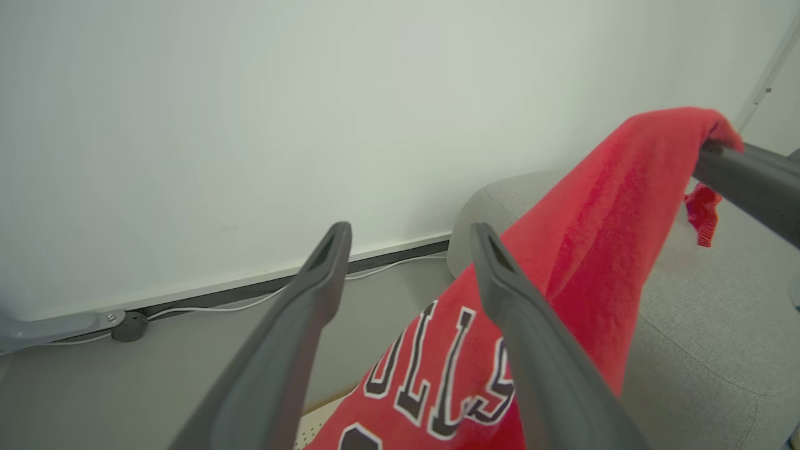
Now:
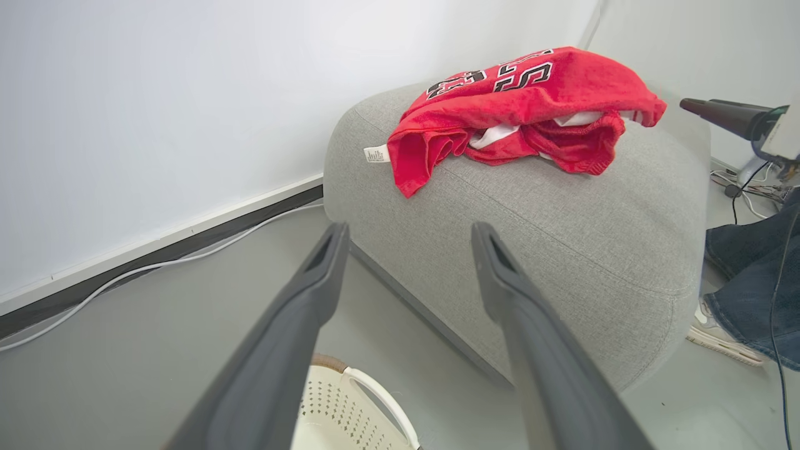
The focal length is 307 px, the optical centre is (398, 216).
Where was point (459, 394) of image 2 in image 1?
out of view
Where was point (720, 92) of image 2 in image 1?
out of view
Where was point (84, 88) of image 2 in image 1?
[322, 161]
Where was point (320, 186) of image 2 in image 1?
[446, 242]
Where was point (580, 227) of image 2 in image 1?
[672, 315]
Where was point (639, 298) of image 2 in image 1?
[720, 388]
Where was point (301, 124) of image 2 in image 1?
[440, 192]
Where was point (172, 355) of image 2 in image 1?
[324, 344]
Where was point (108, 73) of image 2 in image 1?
[336, 153]
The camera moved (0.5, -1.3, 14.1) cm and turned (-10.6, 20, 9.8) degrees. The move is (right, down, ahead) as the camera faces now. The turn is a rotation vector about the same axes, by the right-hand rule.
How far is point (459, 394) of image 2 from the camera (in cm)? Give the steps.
Same point in image 1: out of view, so can't triangulate
Depth by eye ≈ 45.5 cm
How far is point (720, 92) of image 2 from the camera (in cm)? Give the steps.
Same point in image 1: out of view, so can't triangulate
Depth by eye ≈ 109.7 cm
